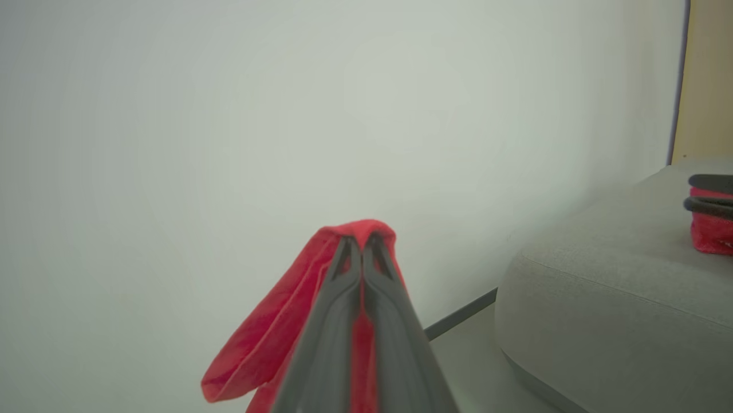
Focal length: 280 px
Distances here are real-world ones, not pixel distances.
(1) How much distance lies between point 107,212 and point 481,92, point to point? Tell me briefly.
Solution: roughly 84.6 cm
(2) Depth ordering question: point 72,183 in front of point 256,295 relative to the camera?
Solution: Yep
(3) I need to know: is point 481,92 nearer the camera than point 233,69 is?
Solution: Nope
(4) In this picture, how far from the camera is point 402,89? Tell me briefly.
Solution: About 62.5 cm from the camera.
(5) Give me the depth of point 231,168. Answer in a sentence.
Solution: Its depth is about 49.8 cm.
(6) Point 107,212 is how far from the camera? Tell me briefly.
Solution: Somewhere near 42.3 cm.
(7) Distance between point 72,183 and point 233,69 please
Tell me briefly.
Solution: 30.2 cm or so.
